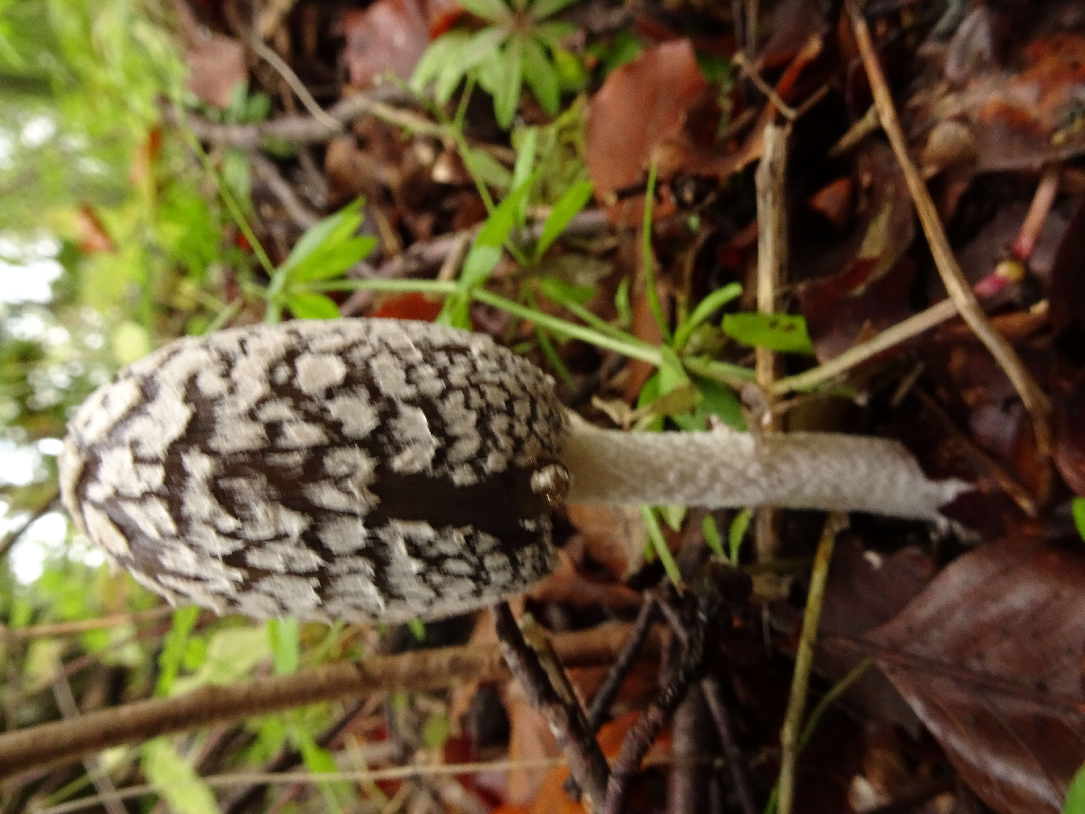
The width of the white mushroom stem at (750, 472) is 1.2 cm.
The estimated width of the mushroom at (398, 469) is 4.1 cm.
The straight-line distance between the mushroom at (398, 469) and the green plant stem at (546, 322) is 6.5 cm.
